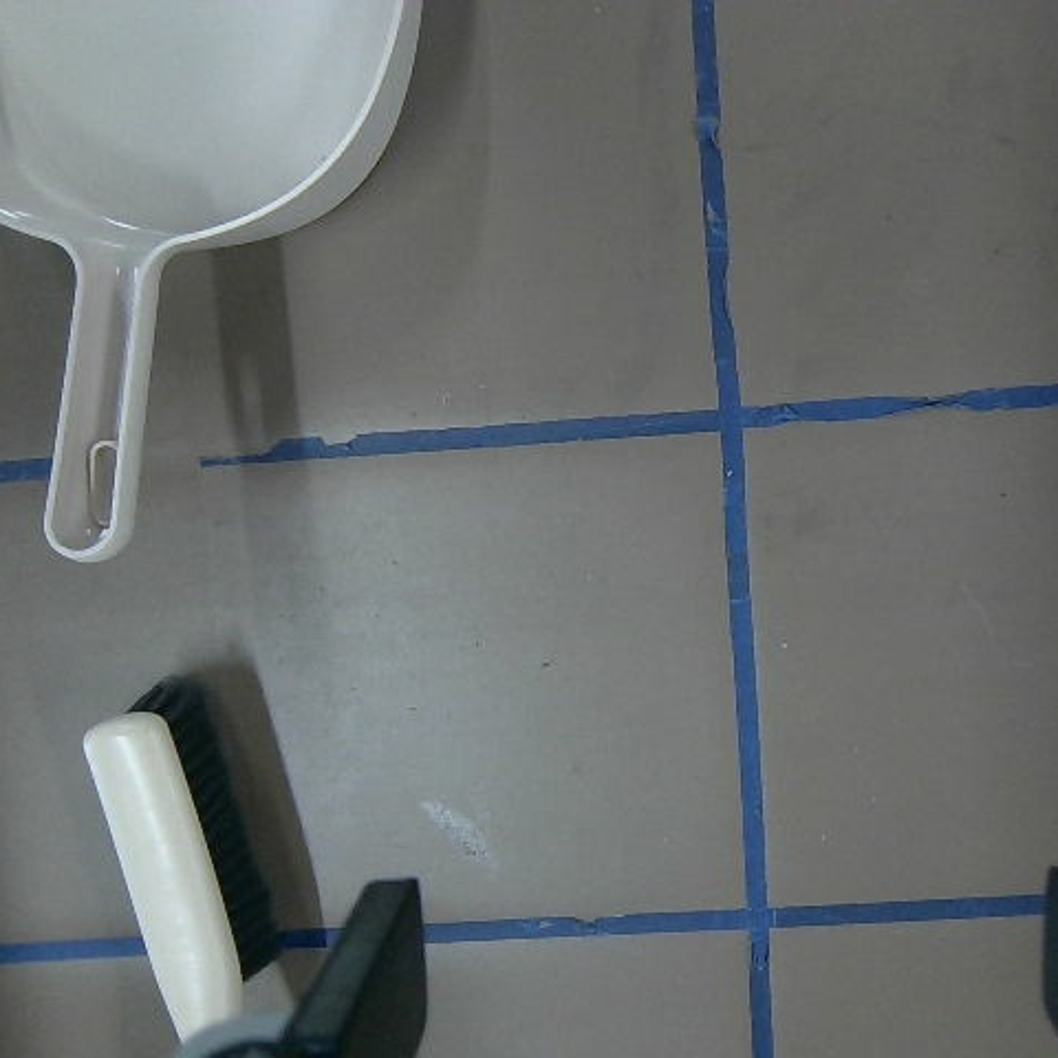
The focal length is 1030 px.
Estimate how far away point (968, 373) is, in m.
0.46
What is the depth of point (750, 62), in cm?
45.5
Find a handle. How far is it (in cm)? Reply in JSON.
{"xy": [89, 516], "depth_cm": 40.8}
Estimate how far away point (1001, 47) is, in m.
0.45
